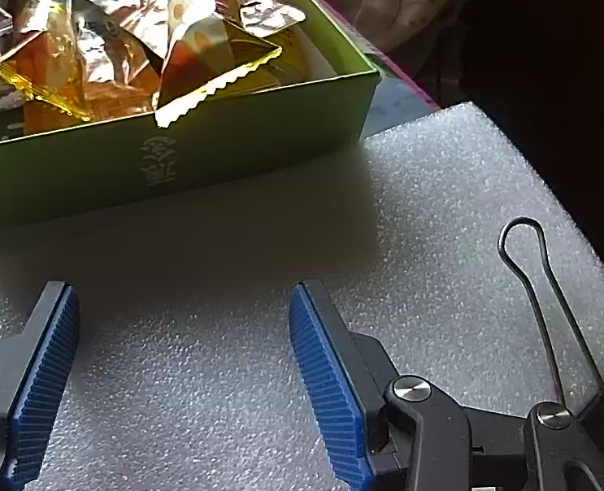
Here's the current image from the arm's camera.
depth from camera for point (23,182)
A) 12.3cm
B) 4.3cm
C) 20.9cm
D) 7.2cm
A)
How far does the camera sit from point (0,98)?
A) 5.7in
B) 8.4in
A)
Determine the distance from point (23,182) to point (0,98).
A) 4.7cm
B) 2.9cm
A)
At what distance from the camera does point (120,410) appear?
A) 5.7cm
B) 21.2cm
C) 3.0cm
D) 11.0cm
D)
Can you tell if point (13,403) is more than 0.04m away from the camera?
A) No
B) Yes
B)
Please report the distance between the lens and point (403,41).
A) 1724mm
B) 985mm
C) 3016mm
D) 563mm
D)
